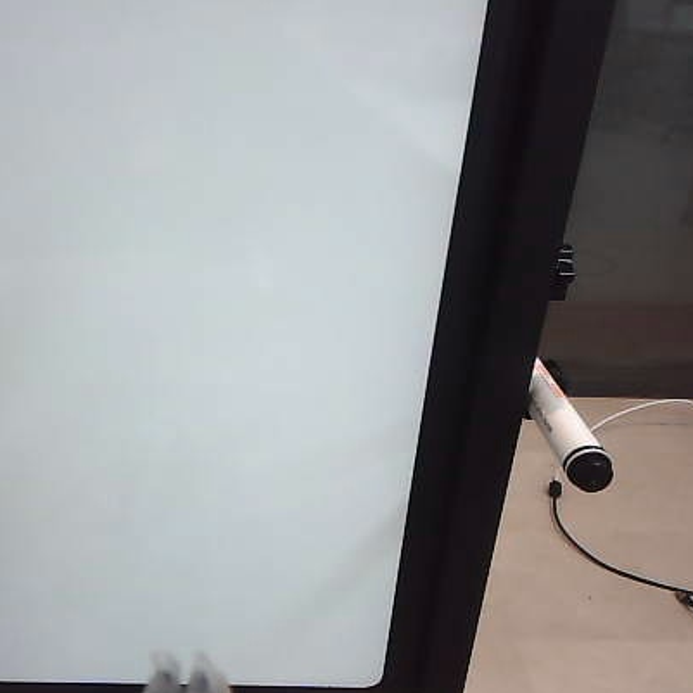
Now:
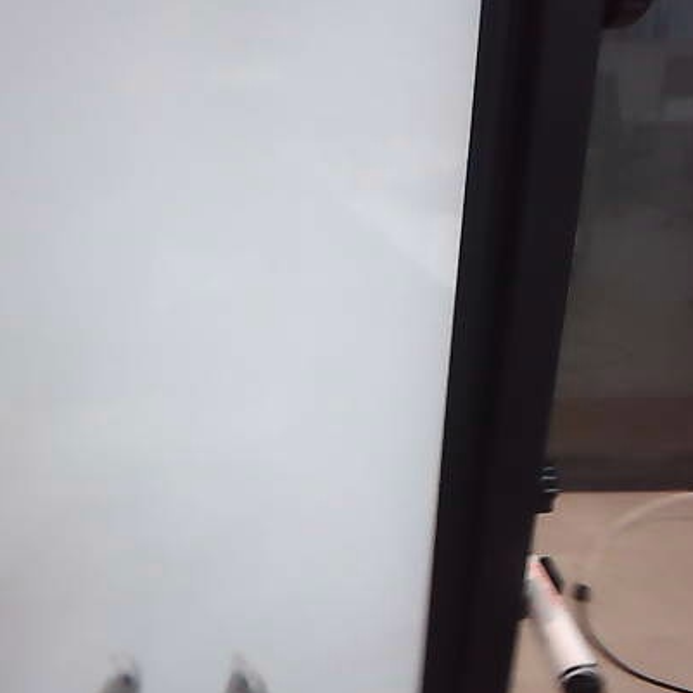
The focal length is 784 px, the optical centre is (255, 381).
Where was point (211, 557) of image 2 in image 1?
[199, 342]
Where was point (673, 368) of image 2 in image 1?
[663, 274]
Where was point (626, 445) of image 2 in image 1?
[610, 350]
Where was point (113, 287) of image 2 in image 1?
[95, 13]
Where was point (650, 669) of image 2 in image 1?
[618, 561]
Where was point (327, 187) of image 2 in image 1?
out of view
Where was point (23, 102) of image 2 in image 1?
out of view
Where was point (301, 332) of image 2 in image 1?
[307, 79]
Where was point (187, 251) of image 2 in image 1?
out of view
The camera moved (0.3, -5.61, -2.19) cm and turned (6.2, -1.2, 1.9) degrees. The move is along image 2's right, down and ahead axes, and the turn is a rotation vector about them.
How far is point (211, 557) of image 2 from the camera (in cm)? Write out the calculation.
Match in image 1: (199, 342)
Lens distortion: small
Without the rotation = (199, 342) rotated by (-6.2, 1.2, -1.9) degrees = (216, 429)
Disparity in y = 429 - 557 = -128 px
Pixels from centre = 429 - 381 = 48 px
Depth = (focal length * move down - pixels from centre * move ahead) / disparity = (784 * (-5.61) - 48 * (-2.19)) / (-128) = (-4398.24 - (-105.12)) / (-128) = -4293.12 / (-128) = 33.5 cm
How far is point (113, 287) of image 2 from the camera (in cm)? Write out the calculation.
Match in image 1: (95, 13)
Lens distortion: small
Without the rotation = (95, 13) rotated by (-6.2, 1.2, -1.9) degrees = (108, 118)
Disparity in y = 118 - 287 = -169 px
Pixels from centre = 118 - 381 = -263 px
Depth = (focal length * move down - pixels from centre * move ahead) / disparity = (784 * (-5.61) - (-263) * (-2.19)) / (-169) = (-4398.24 - 575.97) / (-169) = -4974.21 / (-169) = 29.4 cm
